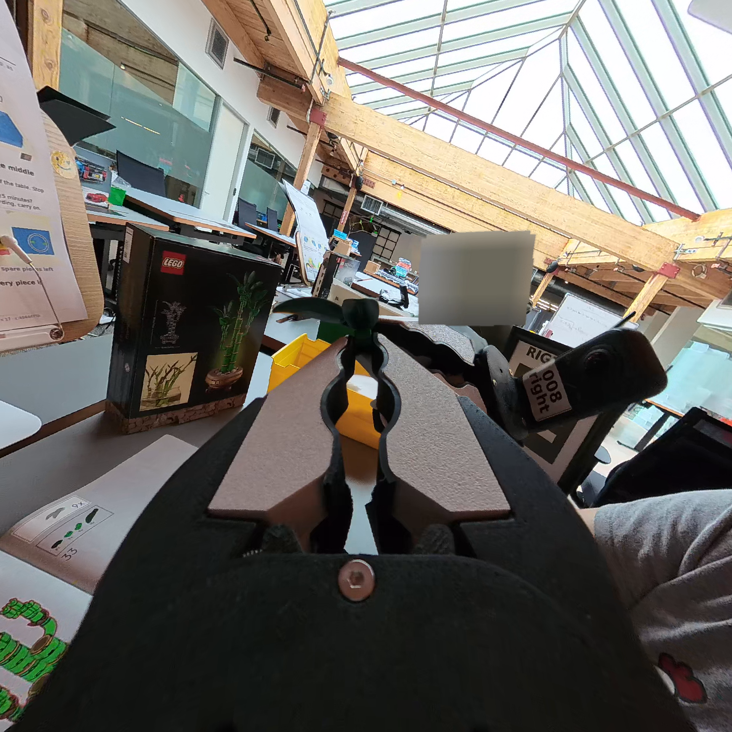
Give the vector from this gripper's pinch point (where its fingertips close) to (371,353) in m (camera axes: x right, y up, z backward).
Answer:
(0.003, -0.009, 0.013)

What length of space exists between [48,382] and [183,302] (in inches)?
9.96

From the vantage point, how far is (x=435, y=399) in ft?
0.309

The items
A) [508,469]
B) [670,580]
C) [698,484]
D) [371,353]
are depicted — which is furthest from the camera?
[698,484]

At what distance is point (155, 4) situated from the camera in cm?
368.7

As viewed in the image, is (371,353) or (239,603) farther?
(371,353)

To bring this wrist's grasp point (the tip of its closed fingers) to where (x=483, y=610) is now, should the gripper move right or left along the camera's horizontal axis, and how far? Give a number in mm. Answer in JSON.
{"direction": "right", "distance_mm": 18}

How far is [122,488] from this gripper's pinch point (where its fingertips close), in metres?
0.366

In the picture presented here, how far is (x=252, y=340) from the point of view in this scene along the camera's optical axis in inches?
20.15

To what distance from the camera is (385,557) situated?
53 mm

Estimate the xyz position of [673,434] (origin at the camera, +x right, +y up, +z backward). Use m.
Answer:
(1.180, -0.264, -1.180)

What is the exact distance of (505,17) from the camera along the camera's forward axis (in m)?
4.755

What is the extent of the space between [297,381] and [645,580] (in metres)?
0.412

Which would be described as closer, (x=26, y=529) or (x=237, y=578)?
(x=237, y=578)

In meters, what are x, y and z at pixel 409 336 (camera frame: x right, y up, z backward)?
(0.024, 0.017, -0.172)

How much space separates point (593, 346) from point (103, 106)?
5.690 meters

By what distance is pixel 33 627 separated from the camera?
221 millimetres

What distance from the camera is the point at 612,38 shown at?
4.813 meters

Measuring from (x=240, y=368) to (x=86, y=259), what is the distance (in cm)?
23.6

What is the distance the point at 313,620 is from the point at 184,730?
0.058ft

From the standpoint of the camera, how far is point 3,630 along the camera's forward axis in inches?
8.46

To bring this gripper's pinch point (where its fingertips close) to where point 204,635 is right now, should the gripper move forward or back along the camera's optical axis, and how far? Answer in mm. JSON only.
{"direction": "back", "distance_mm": 108}

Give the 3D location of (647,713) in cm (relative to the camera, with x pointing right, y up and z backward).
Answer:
(3.7, -4.5, -4.0)

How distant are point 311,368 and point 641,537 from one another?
40.6cm

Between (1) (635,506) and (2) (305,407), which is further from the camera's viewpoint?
(1) (635,506)

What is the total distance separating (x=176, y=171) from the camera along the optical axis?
4996 millimetres

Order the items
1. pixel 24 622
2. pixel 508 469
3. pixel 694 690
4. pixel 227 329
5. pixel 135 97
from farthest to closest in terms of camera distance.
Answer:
pixel 135 97 → pixel 227 329 → pixel 694 690 → pixel 24 622 → pixel 508 469
